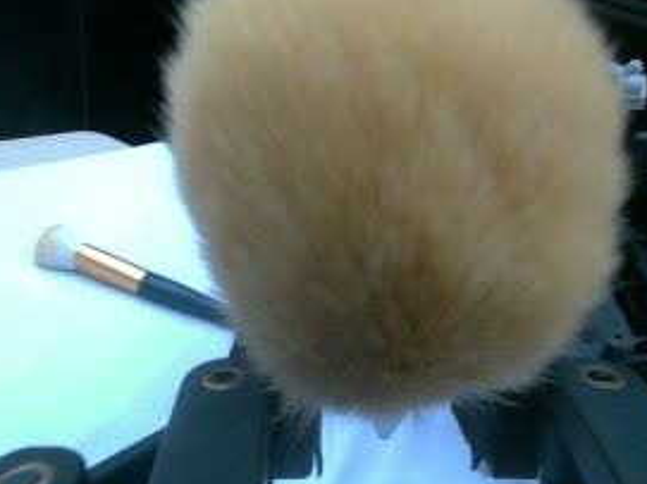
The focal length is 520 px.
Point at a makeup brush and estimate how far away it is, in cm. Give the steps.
Position in the image: (65, 253)
Edges: (40, 241), (212, 298)
Size in pixels = √((212 - 40)² + (298 - 241)²) = 181 px
Real size ≈ 11.5 cm
Distance = focal length × real size / size in pixels = 520 × 11.5 / 181 = 33.0 cm
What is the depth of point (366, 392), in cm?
6.2
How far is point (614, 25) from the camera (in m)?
1.015
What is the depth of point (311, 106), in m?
0.052
